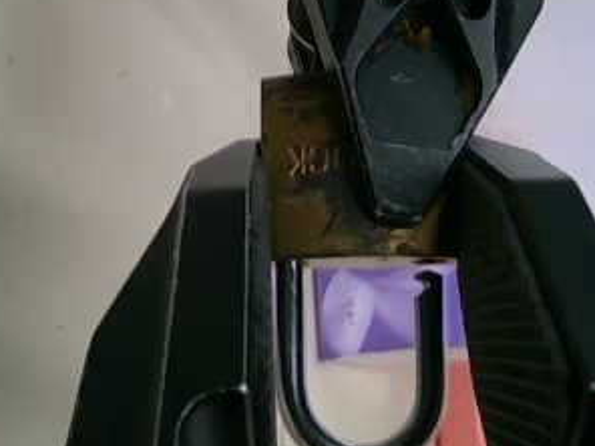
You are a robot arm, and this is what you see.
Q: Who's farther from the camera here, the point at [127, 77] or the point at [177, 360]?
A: the point at [127, 77]
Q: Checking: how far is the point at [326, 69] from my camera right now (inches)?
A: ~3.7 inches
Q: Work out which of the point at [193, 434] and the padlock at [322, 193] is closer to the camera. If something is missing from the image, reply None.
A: the point at [193, 434]
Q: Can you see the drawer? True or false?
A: false
